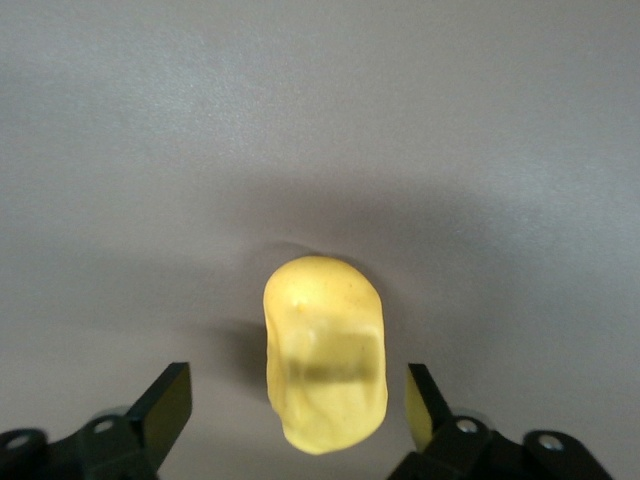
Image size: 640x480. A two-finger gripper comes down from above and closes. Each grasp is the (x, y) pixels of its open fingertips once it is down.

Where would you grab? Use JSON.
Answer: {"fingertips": [[245, 340], [402, 336]]}

